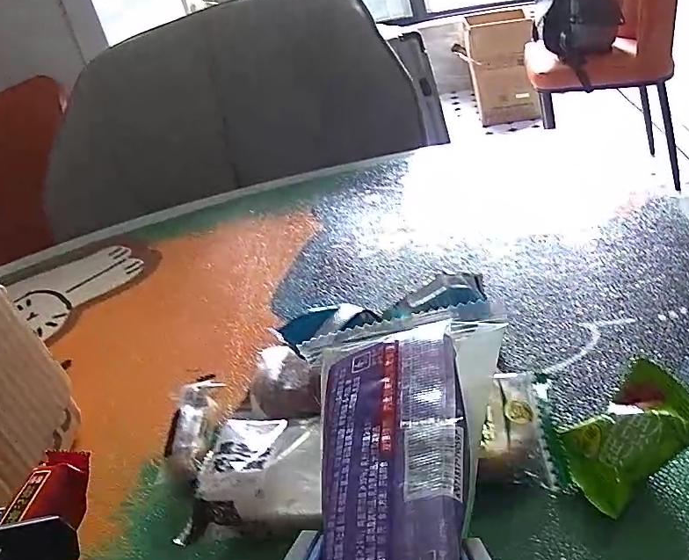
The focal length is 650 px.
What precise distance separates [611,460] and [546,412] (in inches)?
1.58

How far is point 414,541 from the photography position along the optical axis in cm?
11.9

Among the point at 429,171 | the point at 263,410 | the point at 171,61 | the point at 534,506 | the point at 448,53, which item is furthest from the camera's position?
the point at 448,53

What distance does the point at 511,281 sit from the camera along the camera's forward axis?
1.204 feet

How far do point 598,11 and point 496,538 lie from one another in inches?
70.71

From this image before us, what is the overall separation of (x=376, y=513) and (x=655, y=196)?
0.37 m

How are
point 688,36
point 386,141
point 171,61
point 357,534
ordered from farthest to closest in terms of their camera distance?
point 688,36 → point 171,61 → point 386,141 → point 357,534

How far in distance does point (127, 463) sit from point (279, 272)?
0.17 meters

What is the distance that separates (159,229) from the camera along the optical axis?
584mm

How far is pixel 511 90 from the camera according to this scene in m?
2.53

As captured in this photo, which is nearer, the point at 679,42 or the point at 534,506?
the point at 534,506

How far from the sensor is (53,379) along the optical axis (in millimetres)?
327

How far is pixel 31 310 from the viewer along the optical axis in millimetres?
525

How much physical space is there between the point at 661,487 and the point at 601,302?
5.01 inches

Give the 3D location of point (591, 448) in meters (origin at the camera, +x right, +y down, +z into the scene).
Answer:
(0.093, 0.062, 0.229)

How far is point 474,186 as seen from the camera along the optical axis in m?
0.48

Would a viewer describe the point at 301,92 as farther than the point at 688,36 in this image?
No

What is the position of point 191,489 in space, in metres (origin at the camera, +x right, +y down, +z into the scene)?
(-0.074, 0.096, 0.293)

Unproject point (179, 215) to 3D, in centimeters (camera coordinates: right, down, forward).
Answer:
(-15.3, -6.2, 59.8)

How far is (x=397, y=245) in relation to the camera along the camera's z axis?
435 millimetres

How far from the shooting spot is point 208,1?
168.0cm

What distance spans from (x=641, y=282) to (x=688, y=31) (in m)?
1.85
